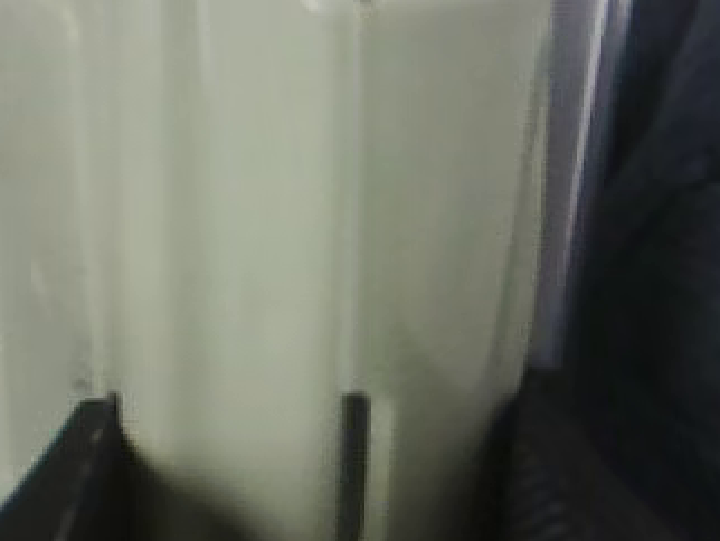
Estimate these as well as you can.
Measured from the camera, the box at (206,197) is 0.10m away.
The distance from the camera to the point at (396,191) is 0.10m.
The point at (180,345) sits 0.10m from the camera.
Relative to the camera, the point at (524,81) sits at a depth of 0.10m.
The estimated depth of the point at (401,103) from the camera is 0.09m.
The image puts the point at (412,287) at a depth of 0.10m.
